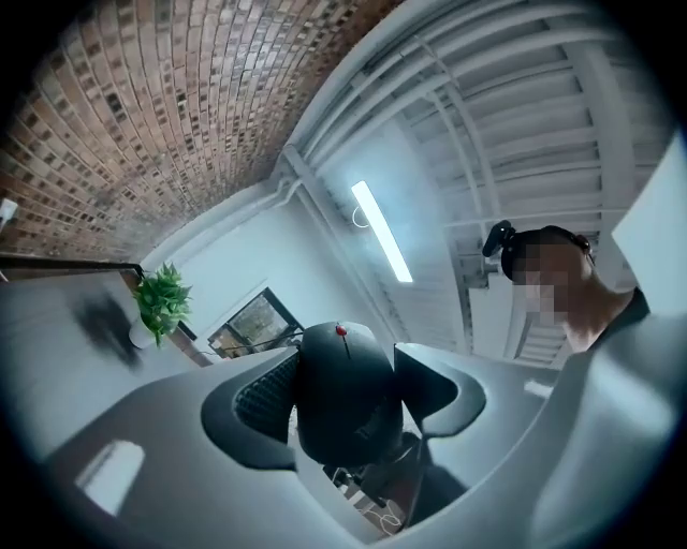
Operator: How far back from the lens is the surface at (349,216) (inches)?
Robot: Close to 98.3 in.
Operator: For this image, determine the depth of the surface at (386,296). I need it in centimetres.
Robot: Estimated at 304.1 cm.
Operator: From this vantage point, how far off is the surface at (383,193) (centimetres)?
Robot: 185.1 cm, roughly.
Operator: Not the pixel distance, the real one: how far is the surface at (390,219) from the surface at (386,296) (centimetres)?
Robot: About 155.5 cm, straight-line.
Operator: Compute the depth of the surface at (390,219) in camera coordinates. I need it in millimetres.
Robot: Depth: 2038 mm.
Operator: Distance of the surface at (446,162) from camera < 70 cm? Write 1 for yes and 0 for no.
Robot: 0
